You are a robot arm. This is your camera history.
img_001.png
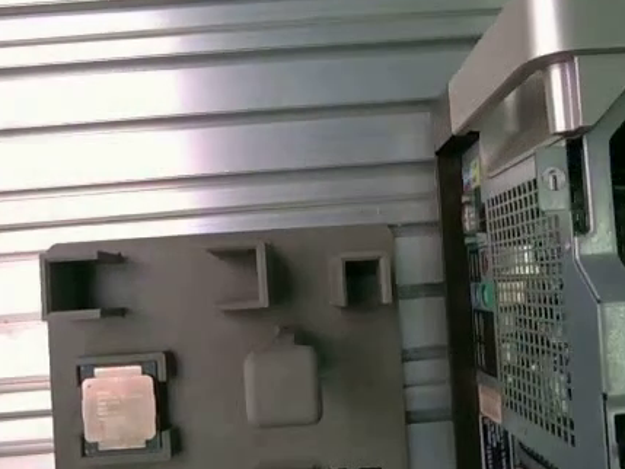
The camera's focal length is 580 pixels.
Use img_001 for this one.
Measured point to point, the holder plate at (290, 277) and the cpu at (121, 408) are 128 millimeters apart.
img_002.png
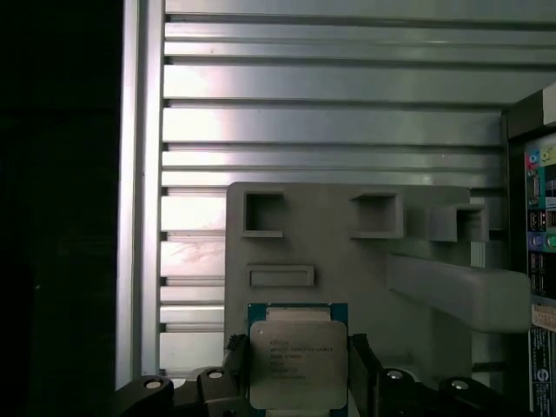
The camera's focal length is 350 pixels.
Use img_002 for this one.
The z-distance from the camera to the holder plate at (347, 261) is 300 millimeters.
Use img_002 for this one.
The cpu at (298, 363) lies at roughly 149 millimeters from the camera.
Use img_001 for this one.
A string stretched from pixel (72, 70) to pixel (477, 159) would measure 259 millimeters.
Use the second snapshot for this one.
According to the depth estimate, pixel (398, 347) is 299 millimeters from the camera.
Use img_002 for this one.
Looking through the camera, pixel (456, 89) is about 317 millimeters away.
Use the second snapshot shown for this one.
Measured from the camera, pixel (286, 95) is 312 millimeters away.
